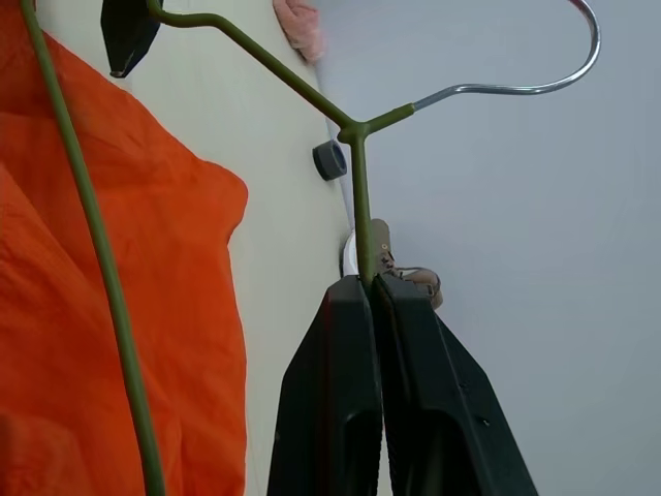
Tell me the distance from the viewpoint to the surface at (431, 388). (in mm)
=> It's 61 millimeters away.
Tell me the distance from the viewpoint to the surface at (194, 187). (in mm)
=> It's 333 millimeters away.
Tell me the distance from the viewpoint to the surface at (220, 254). (in mm)
=> It's 335 millimeters away.
Tell me the distance from the viewpoint to the surface at (300, 415). (in mm)
=> It's 62 millimeters away.
Tell me the distance from the viewpoint to the surface at (364, 328). (in mm)
=> It's 71 millimeters away.
Tell me the distance from the viewpoint to the surface at (139, 49). (in mm)
=> It's 214 millimeters away.
Tell me how far into the scene the surface at (363, 209) sits, measured from the camera. (in mm)
=> About 100 millimeters.
